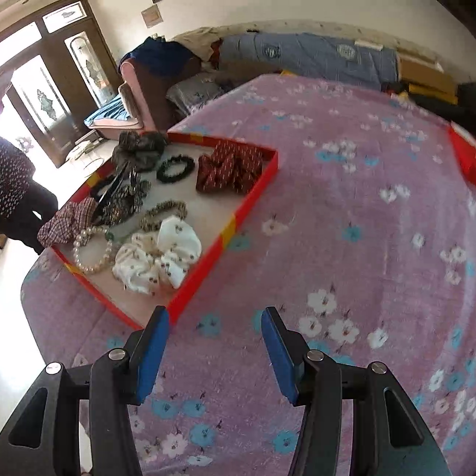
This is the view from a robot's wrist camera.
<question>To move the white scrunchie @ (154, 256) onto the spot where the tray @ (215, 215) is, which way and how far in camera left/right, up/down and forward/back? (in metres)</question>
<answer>0.059 to the right, 0.046 up, 0.043 forward</answer>
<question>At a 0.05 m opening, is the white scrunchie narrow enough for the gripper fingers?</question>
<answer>no</answer>
